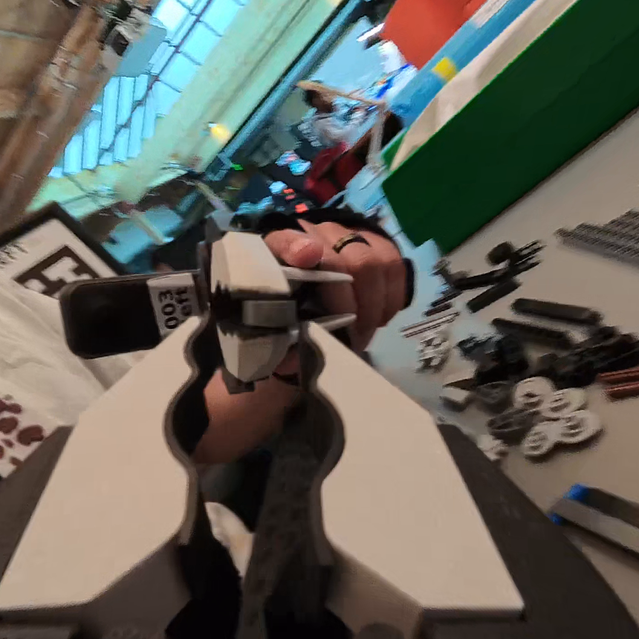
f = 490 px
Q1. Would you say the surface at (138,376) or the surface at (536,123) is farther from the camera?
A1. the surface at (536,123)

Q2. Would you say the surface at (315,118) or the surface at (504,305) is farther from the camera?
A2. the surface at (315,118)

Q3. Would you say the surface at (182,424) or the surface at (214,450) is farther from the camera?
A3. the surface at (214,450)

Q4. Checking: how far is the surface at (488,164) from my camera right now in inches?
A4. ~19.3 in

